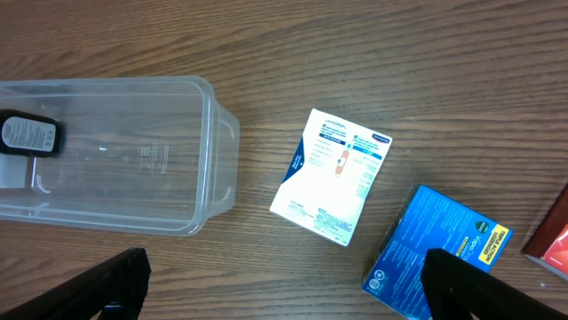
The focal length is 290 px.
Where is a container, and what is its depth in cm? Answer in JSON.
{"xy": [138, 178], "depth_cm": 35.6}
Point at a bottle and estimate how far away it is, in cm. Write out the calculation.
Position in the image: (32, 132)
Edges: (28, 156), (32, 114)
Apparent size = sqrt((32 - 28)^2 + (156 - 114)^2) = 42 px
Real size ≈ 5.1 cm
Distance from the camera = focal length * real size / apparent size = 290 * 5.1 / 42 = 35.2 cm
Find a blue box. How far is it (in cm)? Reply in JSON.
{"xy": [438, 223], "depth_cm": 25.3}
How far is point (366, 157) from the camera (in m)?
0.260
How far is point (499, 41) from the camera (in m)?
0.281
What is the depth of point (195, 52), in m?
0.355
